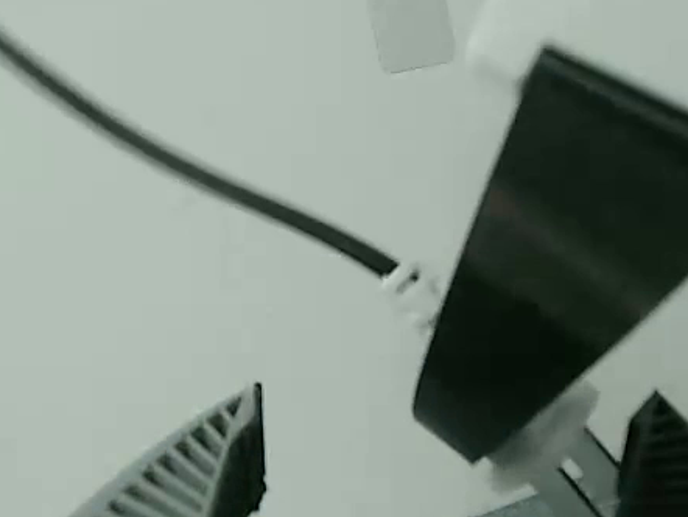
| range pixel (x=92, y=463) to the bright white wall located at (x=78, y=296) | 11.4 cm |
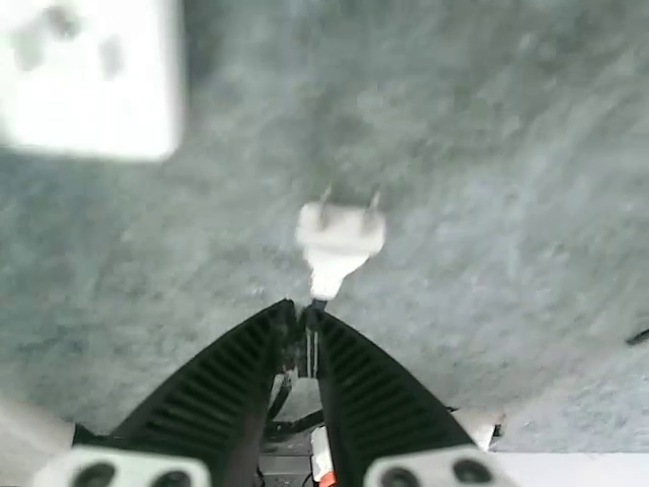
| range the white outlet socket located at (x=91, y=76) to the white two-prong plug located at (x=340, y=238) | 7.5 cm |
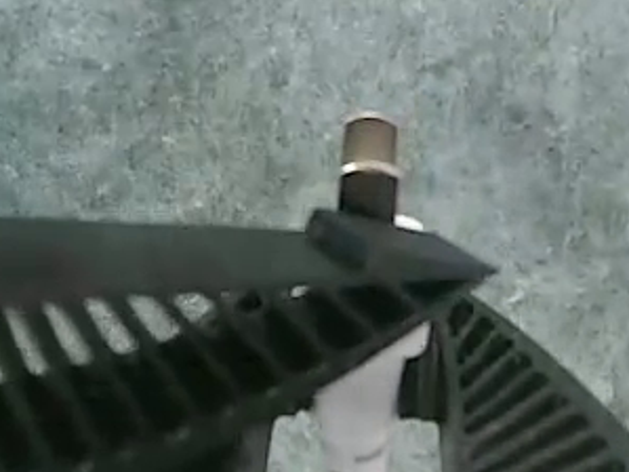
| range pixel (x=257, y=159) to pixel (x=217, y=470) | 19.0 cm |
